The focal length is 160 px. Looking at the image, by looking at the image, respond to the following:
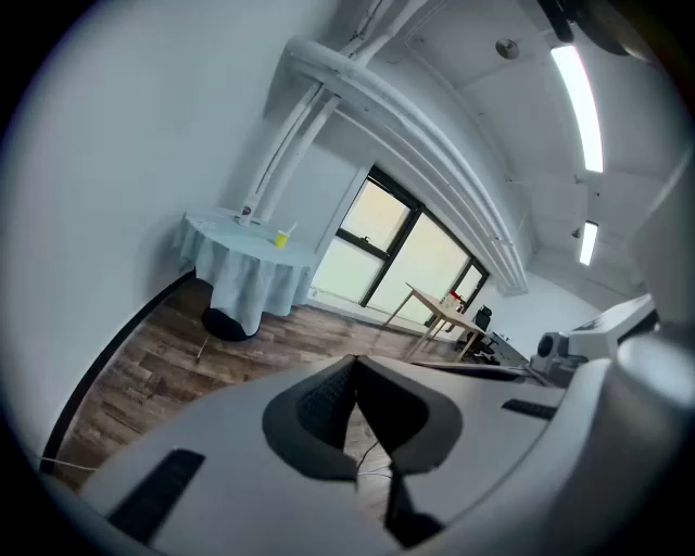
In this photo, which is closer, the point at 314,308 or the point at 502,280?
the point at 314,308

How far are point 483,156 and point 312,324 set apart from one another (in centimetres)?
305.4

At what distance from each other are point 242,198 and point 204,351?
1223 mm

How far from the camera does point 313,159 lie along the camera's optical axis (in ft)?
4.21

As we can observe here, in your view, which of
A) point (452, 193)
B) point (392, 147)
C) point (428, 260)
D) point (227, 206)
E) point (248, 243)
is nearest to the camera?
point (248, 243)

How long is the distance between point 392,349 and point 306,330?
1098 mm

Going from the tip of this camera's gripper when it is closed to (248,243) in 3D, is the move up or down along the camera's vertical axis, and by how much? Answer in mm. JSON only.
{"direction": "up", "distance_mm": 208}

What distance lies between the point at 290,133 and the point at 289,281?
118.7cm

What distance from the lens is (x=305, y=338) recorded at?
4.499ft

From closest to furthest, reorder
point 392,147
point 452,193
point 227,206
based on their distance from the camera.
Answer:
point 227,206 < point 392,147 < point 452,193

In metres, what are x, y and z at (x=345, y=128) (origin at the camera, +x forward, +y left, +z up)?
(1.228, 0.035, 1.412)

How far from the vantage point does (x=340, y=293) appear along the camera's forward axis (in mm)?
2322

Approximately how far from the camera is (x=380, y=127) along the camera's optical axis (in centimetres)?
123.8

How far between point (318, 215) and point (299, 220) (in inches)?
7.73

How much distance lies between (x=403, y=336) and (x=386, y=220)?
174.3 cm

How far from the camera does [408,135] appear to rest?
44.28 inches

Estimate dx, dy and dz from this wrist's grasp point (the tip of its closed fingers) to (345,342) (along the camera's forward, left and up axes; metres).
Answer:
(1.485, 0.045, -0.598)

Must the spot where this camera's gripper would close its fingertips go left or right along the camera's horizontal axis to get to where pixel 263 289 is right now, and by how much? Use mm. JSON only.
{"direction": "left", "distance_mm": 374}

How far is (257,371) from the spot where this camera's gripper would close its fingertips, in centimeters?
108.2

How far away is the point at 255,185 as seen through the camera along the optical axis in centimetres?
108.1

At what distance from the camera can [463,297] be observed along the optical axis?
3.19 meters

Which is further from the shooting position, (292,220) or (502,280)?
(502,280)

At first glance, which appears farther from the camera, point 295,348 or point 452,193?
point 452,193

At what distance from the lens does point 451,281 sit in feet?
9.54

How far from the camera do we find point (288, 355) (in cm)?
110.6

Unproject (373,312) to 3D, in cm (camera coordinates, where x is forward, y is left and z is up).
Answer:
(246.4, -35.9, -51.9)

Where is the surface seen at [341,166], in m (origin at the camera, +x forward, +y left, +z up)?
(1.384, 0.076, 1.064)
